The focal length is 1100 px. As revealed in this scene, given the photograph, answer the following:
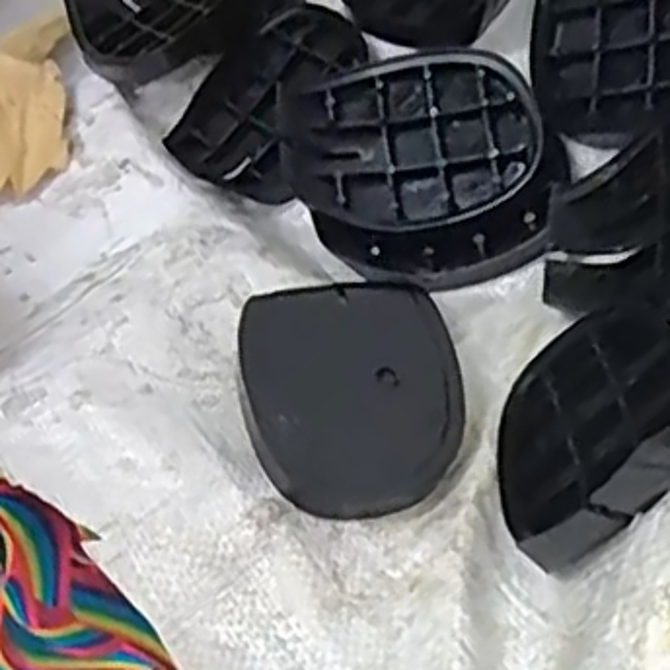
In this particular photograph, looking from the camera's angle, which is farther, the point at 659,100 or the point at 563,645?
the point at 659,100

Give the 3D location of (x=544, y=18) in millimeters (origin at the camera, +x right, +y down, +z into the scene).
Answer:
(102, -155, 536)

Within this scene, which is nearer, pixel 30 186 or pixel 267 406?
pixel 267 406

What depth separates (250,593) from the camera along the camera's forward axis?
1.309 feet

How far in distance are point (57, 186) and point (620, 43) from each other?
28.8cm

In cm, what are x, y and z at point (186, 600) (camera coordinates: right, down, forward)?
(-5.4, 9.6, 39.7)

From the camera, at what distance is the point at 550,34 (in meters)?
0.533

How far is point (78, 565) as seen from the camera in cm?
41.0

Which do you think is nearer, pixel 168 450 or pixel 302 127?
pixel 168 450

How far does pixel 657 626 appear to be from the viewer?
341mm

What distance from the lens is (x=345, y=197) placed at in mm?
519

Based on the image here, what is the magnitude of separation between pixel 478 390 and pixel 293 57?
0.231 metres

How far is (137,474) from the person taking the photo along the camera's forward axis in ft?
1.399

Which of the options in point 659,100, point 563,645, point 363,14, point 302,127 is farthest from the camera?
point 363,14

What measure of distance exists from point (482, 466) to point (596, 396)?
5.3 cm

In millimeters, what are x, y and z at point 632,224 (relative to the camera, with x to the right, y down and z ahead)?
(124, -46, 467)

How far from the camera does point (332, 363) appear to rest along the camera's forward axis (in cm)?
44.5

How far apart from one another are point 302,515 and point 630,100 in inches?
9.30

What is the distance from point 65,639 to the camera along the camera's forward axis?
393mm

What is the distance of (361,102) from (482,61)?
6.2cm

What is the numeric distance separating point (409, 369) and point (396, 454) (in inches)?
1.47

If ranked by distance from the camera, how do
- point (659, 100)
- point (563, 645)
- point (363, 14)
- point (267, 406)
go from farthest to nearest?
point (363, 14) → point (659, 100) → point (267, 406) → point (563, 645)

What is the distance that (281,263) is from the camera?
519mm
